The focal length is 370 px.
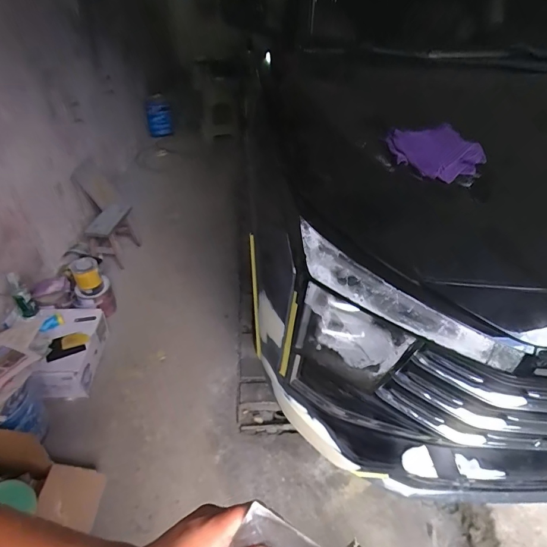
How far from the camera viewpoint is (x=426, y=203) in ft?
2.60

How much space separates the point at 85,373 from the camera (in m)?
1.44

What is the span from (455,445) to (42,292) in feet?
5.44

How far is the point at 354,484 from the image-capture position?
1.33 metres

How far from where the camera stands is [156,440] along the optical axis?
129.3 centimetres

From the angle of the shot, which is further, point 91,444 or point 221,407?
point 221,407

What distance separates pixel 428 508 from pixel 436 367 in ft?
3.32

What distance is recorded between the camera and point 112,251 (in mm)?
2044

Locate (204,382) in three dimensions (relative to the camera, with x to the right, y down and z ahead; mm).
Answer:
(-293, 463, 1598)

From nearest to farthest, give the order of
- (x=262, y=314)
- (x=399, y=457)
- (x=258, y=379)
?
(x=399, y=457) < (x=262, y=314) < (x=258, y=379)

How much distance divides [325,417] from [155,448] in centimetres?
63.4

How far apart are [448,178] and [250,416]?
1161mm

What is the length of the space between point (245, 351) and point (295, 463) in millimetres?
529

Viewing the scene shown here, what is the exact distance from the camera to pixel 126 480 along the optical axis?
1.25 meters

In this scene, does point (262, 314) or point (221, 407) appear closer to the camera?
point (262, 314)

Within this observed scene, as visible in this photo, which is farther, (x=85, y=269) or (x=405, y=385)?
(x=85, y=269)

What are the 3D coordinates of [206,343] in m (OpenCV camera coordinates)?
(-0.324, 0.338, 1.815)

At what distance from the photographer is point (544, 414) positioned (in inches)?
28.01

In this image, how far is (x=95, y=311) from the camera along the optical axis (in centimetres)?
159.3

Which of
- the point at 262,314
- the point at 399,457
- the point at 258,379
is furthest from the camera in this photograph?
the point at 258,379

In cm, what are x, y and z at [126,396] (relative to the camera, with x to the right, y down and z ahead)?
(-59.7, 49.8, 152.1)

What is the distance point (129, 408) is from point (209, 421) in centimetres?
33.3

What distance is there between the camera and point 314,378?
3.306 feet
